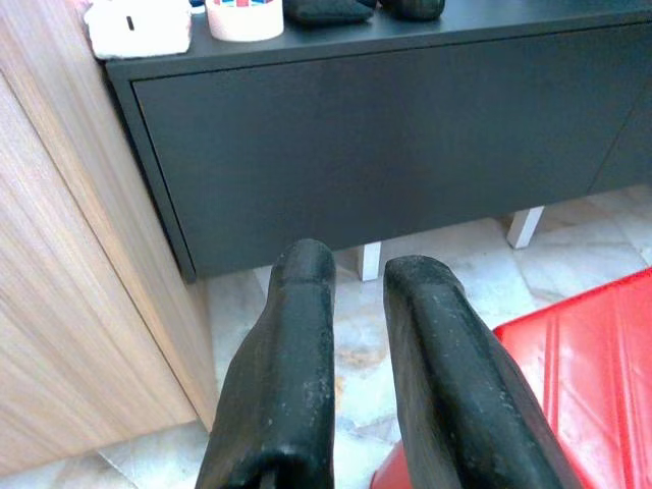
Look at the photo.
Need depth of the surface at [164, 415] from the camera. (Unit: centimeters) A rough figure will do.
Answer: 58 centimetres
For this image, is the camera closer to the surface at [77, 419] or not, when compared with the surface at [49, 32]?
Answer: no
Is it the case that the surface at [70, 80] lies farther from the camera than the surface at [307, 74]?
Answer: no
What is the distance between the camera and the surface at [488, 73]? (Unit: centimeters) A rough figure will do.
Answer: 56 centimetres
